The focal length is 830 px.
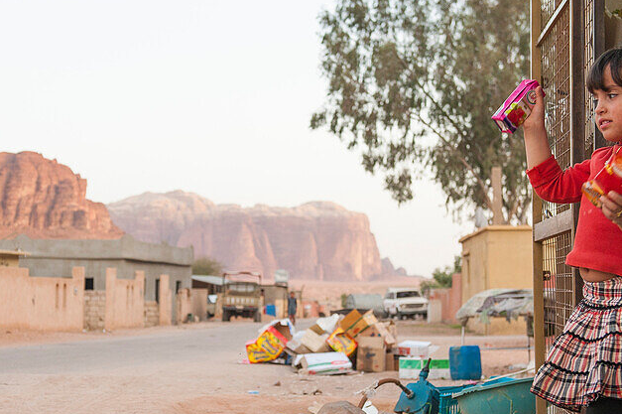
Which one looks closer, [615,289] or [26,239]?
[615,289]

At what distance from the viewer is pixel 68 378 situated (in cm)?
1161

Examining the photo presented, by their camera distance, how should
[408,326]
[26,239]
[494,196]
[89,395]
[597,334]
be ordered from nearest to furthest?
1. [597,334]
2. [89,395]
3. [494,196]
4. [408,326]
5. [26,239]

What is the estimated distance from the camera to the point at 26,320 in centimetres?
2691

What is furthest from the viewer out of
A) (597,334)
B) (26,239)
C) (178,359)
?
(26,239)

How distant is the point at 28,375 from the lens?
39.3 feet

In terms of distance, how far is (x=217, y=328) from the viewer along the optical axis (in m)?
37.9

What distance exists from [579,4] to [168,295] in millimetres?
40388

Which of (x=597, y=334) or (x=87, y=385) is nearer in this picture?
(x=597, y=334)

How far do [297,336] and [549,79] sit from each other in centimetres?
1064

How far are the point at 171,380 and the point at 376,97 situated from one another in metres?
22.5

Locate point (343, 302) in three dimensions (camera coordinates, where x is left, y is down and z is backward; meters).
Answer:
(-1.65, 4.91, -42.56)

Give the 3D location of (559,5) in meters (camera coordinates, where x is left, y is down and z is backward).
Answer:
(-1.34, -1.09, -4.76)

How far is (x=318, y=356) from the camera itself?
13.4 meters

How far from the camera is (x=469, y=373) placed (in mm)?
10259

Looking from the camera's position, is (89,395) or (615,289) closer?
(615,289)

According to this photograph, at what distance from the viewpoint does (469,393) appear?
6429mm

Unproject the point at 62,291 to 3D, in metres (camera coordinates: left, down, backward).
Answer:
(9.11, 3.07, -29.41)

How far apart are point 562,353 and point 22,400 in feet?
25.4

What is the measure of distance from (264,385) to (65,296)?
20154 mm

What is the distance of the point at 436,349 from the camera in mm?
17143

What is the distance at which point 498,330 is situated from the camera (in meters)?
25.1

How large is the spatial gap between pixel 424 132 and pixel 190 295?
21.1 meters
